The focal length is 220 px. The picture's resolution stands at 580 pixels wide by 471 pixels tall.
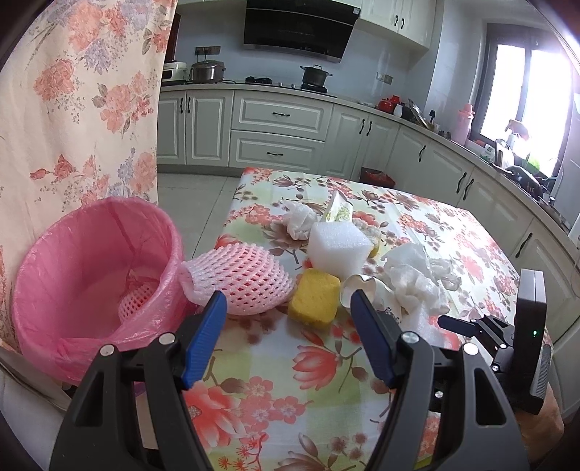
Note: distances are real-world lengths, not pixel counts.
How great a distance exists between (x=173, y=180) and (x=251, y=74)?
3.939 feet

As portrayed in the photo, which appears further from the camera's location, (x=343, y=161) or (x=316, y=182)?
(x=343, y=161)

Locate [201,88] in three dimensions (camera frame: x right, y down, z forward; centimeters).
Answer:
(-64.3, -111.4, 129.1)

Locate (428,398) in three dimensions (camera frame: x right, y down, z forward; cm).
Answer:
(4.1, 4.6, 4.3)

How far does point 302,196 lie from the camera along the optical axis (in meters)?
0.463

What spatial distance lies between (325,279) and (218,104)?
164.2 cm

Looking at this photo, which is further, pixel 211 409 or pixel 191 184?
pixel 191 184

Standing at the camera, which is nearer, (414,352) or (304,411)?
(414,352)

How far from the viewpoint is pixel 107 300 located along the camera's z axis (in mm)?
277

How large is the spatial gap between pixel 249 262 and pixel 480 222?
111.2 centimetres

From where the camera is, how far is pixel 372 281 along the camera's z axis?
0.750ft

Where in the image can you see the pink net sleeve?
(238, 278)

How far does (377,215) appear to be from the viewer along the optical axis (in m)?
0.459

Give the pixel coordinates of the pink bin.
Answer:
(91, 275)

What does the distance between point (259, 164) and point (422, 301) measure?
169.7cm

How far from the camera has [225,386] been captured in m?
0.173

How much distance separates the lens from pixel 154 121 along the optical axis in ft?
1.585

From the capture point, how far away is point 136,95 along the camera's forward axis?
363 mm

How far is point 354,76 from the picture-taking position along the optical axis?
1.664m
